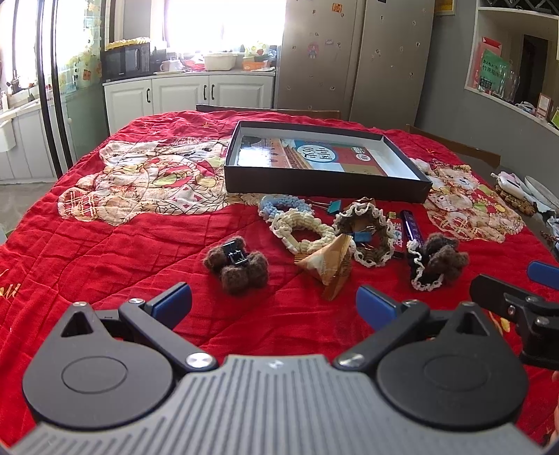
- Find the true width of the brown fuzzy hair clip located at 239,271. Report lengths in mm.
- 42 millimetres
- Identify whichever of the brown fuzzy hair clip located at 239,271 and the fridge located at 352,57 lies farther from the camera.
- the fridge
